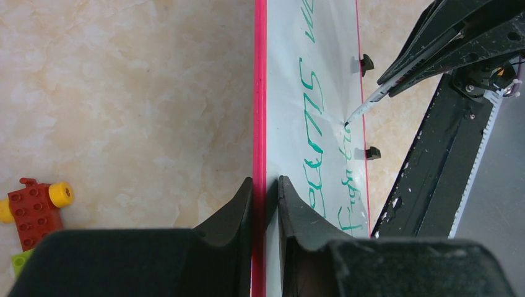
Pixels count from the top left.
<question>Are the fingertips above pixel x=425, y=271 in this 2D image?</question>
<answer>yes</answer>
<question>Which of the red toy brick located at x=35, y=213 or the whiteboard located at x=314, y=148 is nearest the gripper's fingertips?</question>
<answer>whiteboard</answer>
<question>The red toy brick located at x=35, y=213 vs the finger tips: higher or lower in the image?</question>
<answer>lower</answer>
